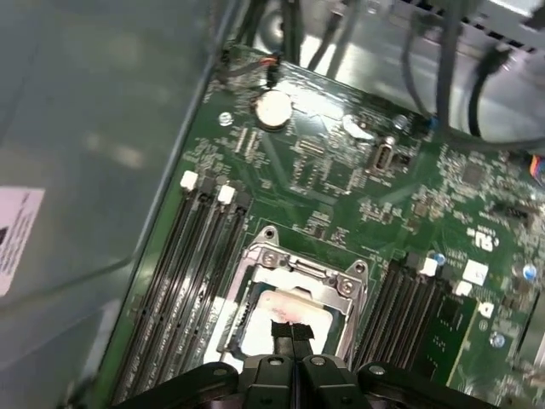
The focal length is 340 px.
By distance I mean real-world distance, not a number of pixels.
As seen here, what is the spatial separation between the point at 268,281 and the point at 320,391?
0.326 ft

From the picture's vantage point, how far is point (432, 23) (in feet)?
0.688

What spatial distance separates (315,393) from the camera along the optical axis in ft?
0.304

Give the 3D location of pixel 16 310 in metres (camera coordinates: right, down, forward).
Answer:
(-0.074, 0.030, 0.097)

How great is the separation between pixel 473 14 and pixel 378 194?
0.099 meters

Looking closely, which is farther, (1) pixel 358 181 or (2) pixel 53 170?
(1) pixel 358 181

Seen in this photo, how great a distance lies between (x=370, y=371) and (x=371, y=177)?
11.8 cm

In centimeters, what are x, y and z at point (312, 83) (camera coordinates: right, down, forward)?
(2.4, -7.4, 19.6)

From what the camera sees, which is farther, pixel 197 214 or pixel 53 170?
pixel 197 214

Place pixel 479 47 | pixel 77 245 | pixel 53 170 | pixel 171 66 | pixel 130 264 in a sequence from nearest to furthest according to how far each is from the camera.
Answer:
pixel 53 170, pixel 77 245, pixel 171 66, pixel 130 264, pixel 479 47

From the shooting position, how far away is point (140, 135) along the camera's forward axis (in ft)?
0.448

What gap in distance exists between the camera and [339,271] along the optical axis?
0.196 metres

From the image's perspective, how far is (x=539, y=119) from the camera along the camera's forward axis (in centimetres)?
21.5

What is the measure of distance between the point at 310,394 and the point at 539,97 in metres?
0.236

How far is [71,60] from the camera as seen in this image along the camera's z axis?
0.078 m

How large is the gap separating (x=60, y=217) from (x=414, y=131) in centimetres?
18.4

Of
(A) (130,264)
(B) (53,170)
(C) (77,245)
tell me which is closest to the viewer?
(B) (53,170)

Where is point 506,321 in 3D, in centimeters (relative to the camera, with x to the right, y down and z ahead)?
(14.2, 6.8, 20.1)

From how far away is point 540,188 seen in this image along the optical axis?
20.1 cm

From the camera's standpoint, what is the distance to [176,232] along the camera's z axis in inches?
7.53

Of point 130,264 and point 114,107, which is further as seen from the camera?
point 130,264

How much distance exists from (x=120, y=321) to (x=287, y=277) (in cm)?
9.9

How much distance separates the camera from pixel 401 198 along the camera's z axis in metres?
0.198
